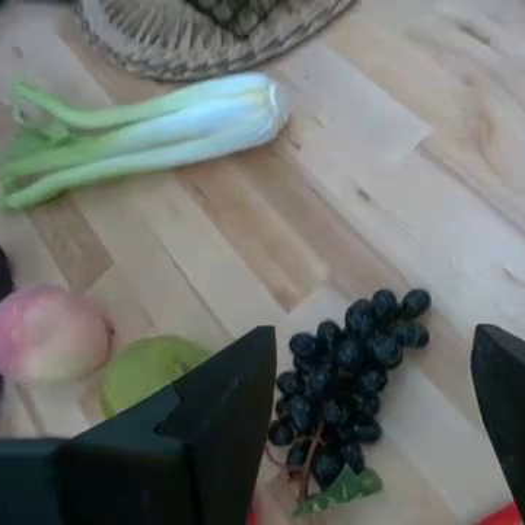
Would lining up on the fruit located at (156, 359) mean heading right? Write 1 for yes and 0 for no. 0
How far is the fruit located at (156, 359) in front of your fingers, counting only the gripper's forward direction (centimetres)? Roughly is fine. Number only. 17
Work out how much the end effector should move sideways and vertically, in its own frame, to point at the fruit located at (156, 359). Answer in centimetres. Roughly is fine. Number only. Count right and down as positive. (-13, 11)
